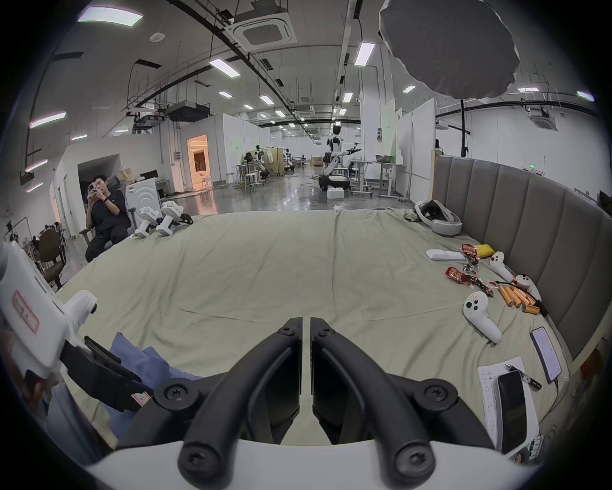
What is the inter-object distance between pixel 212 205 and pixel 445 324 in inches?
179.34

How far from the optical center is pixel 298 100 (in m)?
5.904

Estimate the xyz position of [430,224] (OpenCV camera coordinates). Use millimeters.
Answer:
(546, -93, 674)

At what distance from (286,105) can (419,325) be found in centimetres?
824.0

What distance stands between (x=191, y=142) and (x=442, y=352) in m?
8.643

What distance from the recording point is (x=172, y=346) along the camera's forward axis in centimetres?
25.1

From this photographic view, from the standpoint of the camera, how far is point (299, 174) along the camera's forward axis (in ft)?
20.770

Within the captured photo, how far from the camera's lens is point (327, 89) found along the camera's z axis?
5507mm

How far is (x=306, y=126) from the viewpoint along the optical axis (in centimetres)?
611.5

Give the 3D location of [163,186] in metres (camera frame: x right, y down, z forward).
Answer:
(-5.651, -2.344, 5.517)

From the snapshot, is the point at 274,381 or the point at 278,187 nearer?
the point at 274,381

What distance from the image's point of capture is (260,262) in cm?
53.6

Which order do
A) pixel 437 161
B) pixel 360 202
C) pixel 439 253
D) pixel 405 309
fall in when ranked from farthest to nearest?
pixel 360 202 → pixel 437 161 → pixel 439 253 → pixel 405 309

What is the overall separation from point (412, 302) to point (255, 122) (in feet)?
26.765

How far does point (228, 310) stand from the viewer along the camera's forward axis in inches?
14.02

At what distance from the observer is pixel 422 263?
48.0 centimetres

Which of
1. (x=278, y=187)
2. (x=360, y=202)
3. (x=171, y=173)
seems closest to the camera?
(x=360, y=202)

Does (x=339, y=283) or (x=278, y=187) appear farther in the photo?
(x=278, y=187)

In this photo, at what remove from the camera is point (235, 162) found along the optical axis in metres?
6.338

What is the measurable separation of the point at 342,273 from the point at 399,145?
4.030 meters

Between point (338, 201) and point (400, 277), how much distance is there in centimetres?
306.6

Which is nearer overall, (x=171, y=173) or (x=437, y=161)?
(x=437, y=161)

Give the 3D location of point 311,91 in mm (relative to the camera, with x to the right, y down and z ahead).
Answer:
(238, -6220, 5628)
